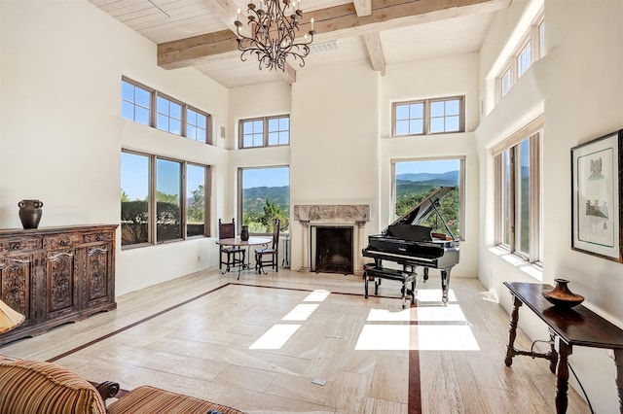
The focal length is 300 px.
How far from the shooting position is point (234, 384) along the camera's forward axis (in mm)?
2441

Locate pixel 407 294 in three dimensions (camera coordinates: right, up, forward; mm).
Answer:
(1497, -1375, 4750)

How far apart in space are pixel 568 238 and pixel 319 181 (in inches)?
180

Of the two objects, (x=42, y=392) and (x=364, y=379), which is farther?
(x=364, y=379)

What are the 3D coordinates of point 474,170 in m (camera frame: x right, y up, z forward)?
(3.17, 0.71, 5.91)

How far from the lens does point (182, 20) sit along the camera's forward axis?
4.84 metres

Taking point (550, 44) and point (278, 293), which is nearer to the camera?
point (550, 44)

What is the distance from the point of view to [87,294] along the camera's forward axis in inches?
152

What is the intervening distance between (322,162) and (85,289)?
4570 millimetres

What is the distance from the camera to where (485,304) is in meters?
4.38

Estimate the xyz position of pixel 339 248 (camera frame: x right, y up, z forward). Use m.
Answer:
(0.61, -0.91, 6.68)

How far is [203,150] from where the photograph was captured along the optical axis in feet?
22.1

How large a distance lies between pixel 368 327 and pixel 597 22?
11.0 feet

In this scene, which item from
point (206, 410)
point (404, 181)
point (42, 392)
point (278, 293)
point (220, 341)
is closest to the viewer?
point (42, 392)

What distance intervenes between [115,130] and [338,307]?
14.3 ft

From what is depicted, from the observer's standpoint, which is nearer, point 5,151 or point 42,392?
point 42,392

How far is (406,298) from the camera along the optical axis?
4648 millimetres

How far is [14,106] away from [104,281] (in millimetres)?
2358

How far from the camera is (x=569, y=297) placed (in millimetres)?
2051

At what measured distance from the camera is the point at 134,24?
193 inches

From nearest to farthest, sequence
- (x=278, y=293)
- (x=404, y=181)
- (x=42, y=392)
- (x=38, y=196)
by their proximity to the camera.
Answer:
(x=42, y=392), (x=38, y=196), (x=278, y=293), (x=404, y=181)

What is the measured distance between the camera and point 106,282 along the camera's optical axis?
4.13 meters

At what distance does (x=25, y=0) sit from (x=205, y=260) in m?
4.96
